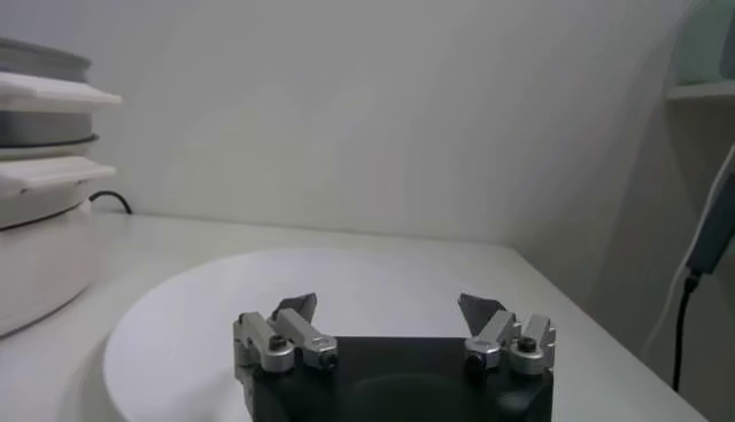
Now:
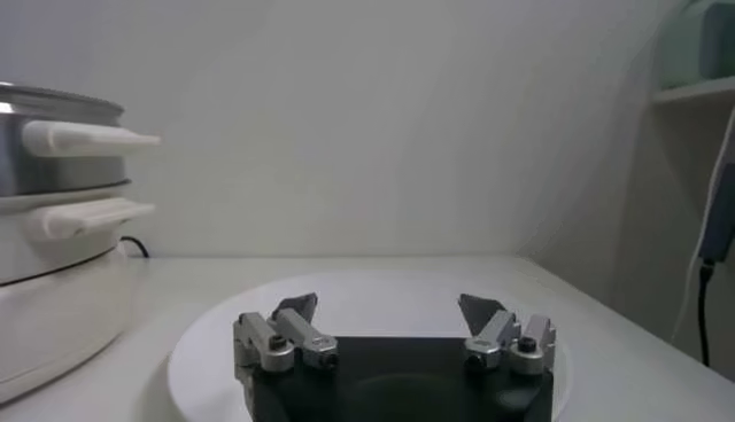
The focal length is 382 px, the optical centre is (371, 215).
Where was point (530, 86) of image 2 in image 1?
[537, 71]
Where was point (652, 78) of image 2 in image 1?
[670, 73]
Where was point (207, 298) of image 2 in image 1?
[178, 263]
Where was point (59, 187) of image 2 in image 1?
[9, 142]
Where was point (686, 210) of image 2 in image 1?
[685, 215]
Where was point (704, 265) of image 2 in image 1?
[690, 276]
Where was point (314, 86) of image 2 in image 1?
[309, 51]
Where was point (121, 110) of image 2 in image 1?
[88, 63]
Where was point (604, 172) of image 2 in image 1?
[605, 168]
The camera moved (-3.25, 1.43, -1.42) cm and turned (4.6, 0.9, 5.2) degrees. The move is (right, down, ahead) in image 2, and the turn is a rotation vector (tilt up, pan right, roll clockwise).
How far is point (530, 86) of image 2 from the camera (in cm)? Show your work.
Match in image 1: (537, 71)
Lens distortion: small
Corrected for the turn = (537, 71) rotated by (-4.6, -0.9, -5.2) degrees = (514, 92)
Disparity in x = 514 - 530 = -16 px
Pixels from centre = 514 - 371 = 143 px
Depth = (focal length × move right - pixels from centre × move ahead) / disparity = (382 × (-3.25) - 143 × (-1.42)) / (-16) = (-1241.5 - (-203.06)) / (-16) = -1038.44 / (-16) = 64.9 cm
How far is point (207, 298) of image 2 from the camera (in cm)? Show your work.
Match in image 1: (178, 263)
Lens distortion: small
Corrected for the turn = (178, 263) rotated by (-4.6, -0.9, -5.2) degrees = (174, 313)
Disparity in x = 174 - 207 = -33 px
Pixels from centre = 174 - 371 = -197 px
Depth = (focal length × move right - pixels from centre × move ahead) / disparity = (382 × (-3.25) - (-197) × (-1.42)) / (-33) = (-1241.5 - 279.74) / (-33) = -1521.24 / (-33) = 46.1 cm
